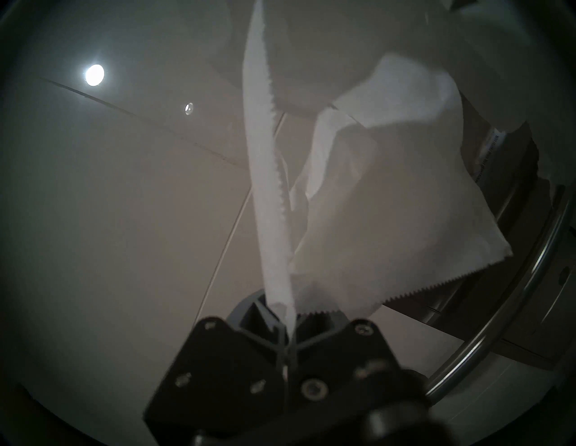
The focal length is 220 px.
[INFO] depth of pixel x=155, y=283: 12.3 inches.
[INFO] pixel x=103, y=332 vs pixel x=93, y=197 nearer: Pixel x=93, y=197.
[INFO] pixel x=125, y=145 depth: 10.4 inches.
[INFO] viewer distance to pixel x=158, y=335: 13.4 inches.
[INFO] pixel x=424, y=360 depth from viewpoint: 11.9 inches.
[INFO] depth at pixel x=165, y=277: 12.1 inches.
